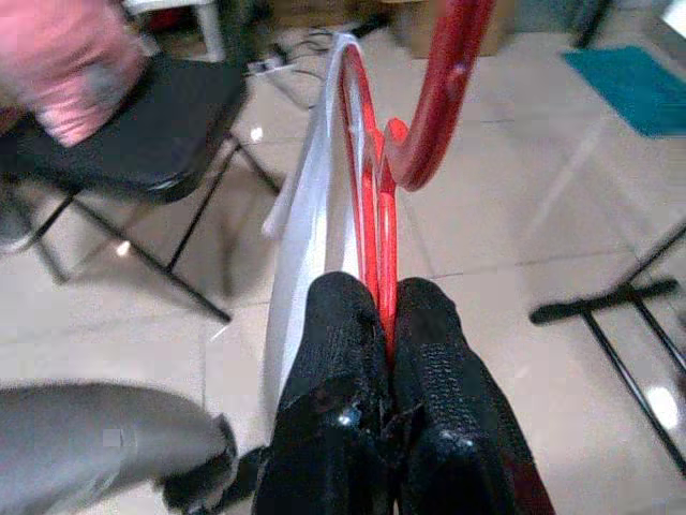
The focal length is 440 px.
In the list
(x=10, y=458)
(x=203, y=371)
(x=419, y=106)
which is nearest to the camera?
(x=419, y=106)

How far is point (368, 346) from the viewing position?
0.228ft

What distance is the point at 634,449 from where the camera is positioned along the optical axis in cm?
82.5

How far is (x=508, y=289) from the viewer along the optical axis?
100.3 cm

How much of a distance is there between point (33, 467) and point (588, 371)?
95.3cm

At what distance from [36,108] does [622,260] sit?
4.252 ft

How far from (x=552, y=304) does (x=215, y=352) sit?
0.742 m

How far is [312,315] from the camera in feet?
0.259

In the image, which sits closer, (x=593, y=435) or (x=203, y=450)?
(x=203, y=450)

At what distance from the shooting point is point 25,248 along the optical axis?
109.4 centimetres

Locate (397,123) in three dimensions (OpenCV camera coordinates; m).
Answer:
(0.009, -0.023, 0.076)

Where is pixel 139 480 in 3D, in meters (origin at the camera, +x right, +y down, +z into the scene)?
(-0.174, 0.193, 0.367)

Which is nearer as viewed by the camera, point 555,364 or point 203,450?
point 203,450

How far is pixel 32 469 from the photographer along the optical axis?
0.279 metres

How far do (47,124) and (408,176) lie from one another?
35.68 inches

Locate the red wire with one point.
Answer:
(369, 204)

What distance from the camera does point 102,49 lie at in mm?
750

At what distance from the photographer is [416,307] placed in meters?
0.081
